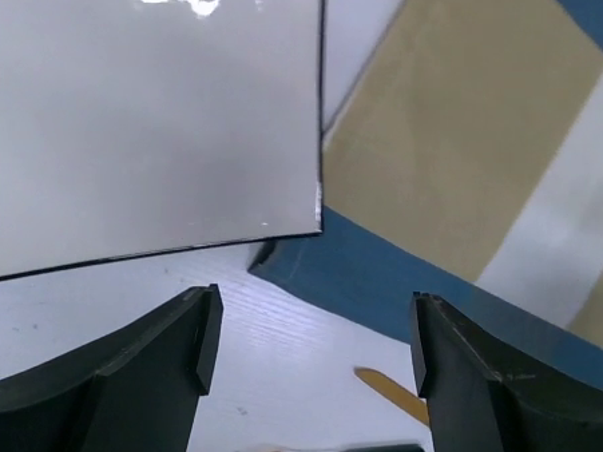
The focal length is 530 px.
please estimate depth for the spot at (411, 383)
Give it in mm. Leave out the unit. 438
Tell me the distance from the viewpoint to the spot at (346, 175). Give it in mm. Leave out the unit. 336
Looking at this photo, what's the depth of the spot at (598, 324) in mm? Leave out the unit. 494
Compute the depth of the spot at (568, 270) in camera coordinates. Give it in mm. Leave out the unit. 441
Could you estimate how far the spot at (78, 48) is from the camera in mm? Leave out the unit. 263
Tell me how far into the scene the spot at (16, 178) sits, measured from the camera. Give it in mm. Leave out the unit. 275
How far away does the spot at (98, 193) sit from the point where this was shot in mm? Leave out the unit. 292
